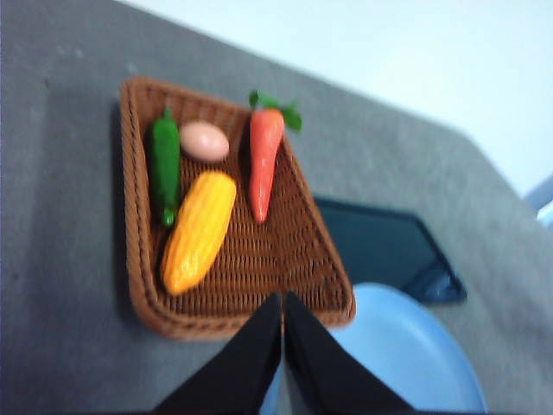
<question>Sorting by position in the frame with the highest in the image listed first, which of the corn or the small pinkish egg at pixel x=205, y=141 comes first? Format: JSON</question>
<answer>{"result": "the small pinkish egg"}</answer>
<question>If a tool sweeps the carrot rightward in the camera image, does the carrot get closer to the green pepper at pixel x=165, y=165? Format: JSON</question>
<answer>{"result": "no"}</answer>
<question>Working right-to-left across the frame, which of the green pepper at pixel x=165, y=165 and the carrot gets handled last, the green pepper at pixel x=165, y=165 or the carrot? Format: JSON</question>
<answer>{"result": "the green pepper"}</answer>
